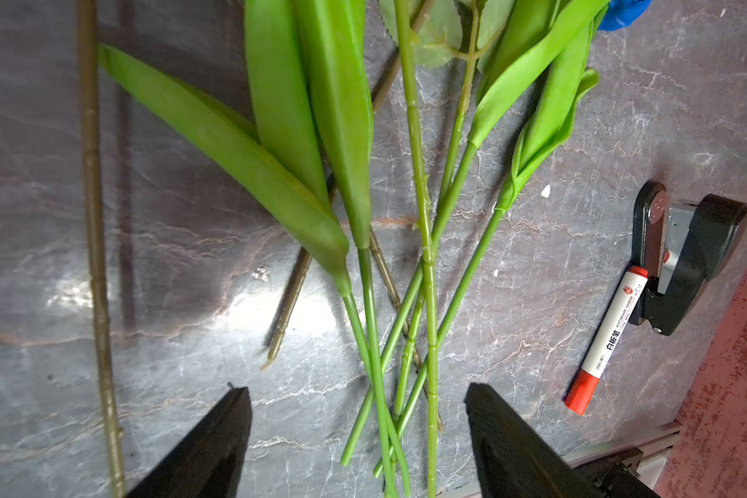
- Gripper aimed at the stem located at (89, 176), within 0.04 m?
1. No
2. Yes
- 1.
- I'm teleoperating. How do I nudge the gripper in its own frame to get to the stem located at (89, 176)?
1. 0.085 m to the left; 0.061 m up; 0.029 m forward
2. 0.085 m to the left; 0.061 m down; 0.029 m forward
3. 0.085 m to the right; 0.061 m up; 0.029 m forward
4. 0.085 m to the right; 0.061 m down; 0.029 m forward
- 1.
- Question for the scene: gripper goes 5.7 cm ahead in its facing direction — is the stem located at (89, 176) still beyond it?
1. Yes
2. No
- 2.
